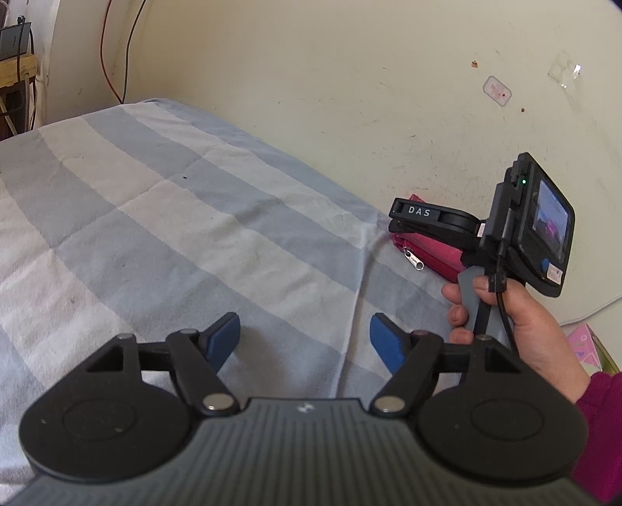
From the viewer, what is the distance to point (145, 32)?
0.322m

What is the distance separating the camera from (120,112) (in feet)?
0.926

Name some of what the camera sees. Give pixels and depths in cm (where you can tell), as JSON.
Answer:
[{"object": "small shelf", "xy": [16, 65]}, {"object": "wallet", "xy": [435, 255], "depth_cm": 28.4}, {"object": "striped bed sheet", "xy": [175, 217], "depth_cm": 20.3}]

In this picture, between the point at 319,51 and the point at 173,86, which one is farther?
the point at 173,86

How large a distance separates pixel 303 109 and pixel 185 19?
24.0cm

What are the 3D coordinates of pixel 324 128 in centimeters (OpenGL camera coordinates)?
(2.6, 15.2, -33.9)

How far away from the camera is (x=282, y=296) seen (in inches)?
7.53

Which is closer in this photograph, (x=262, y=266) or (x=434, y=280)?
(x=262, y=266)

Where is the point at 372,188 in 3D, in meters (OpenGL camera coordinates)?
(0.088, 0.080, -0.359)

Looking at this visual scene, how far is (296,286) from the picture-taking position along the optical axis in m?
0.203

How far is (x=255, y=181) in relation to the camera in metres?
0.283

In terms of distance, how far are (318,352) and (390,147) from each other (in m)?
0.259

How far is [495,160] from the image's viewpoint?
0.281 meters

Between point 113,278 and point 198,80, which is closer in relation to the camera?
point 113,278

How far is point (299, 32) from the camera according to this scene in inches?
10.98

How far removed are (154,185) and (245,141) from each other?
163 millimetres

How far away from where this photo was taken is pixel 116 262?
15.3 cm

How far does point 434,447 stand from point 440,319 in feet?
0.739
